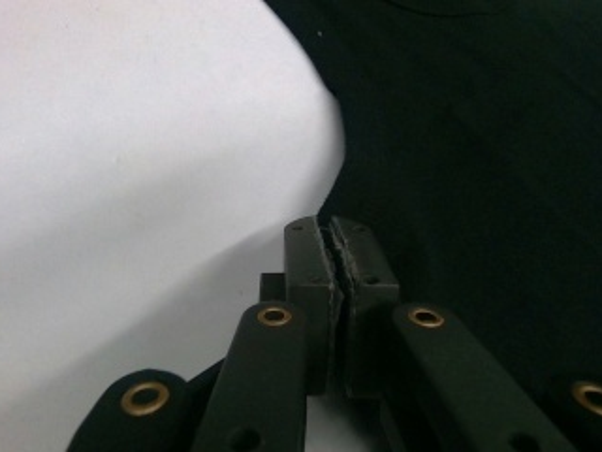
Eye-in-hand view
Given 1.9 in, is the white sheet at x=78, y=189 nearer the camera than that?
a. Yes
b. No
b.
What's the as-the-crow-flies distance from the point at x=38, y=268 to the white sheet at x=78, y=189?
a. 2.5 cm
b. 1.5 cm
a.
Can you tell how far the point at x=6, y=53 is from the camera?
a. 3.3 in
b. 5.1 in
b.
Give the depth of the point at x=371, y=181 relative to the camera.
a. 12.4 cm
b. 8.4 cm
a.
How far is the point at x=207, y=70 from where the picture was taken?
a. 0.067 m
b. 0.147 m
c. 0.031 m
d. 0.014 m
b.
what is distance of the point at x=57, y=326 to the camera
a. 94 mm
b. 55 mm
a.
